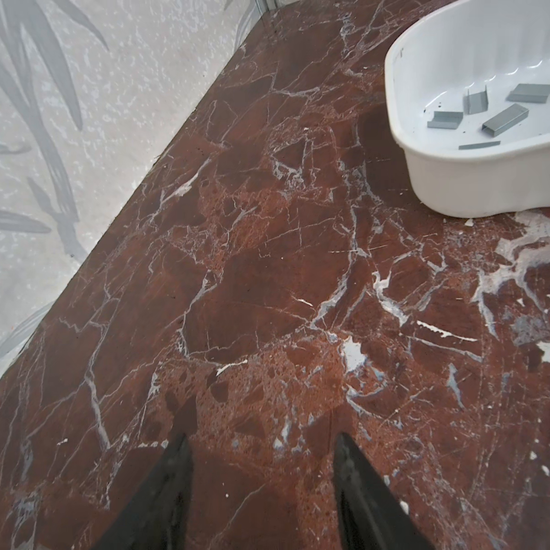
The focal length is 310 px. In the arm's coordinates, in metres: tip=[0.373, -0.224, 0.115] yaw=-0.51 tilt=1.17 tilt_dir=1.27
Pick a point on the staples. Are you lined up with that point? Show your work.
Staples: pixel (504, 118)
Going straight down, the gripper lands at: (344, 484)
Gap right in the picture ≈ 0.163 m
Gap up in the picture ≈ 0.211 m
Picture right, in the arm's axes = (cos(yaw), sin(yaw)) = (cos(-0.51), sin(-0.51)) = (0.873, -0.488)
Picture up, in the arm's axes = (-sin(yaw), cos(yaw)) = (0.488, 0.873)
Move = gap right × picture right + gap up × picture up = 0.163 × (0.873, -0.488) + 0.211 × (0.488, 0.873) = (0.245, 0.105) m
Goal = tip + move = (0.373, -0.224) + (0.245, 0.105) = (0.618, -0.119) m
Length of the move = √(0.245² + 0.105²) = 0.267 m
Lined up (within 0.02 m)? 0.267 ≥ 0.02, so no
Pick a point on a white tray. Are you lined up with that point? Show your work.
White tray: pixel (491, 190)
Going straight down, the gripper lands at: (344, 484)
Gap right in the picture ≈ 0.119 m
Gap up in the picture ≈ 0.128 m
Picture right, in the arm's axes = (cos(yaw), sin(yaw)) = (cos(-0.51), sin(-0.51)) = (0.873, -0.488)
Picture up, in the arm's axes = (-sin(yaw), cos(yaw)) = (0.488, 0.873)
Move = gap right × picture right + gap up × picture up = 0.119 × (0.873, -0.488) + 0.128 × (0.488, 0.873) = (0.166, 0.054) m
Goal = tip + move = (0.373, -0.224) + (0.166, 0.054) = (0.539, -0.170) m
Length of the move = √(0.166² + 0.054²) = 0.175 m
Lined up (within 0.02 m)? 0.175 ≥ 0.02, so no
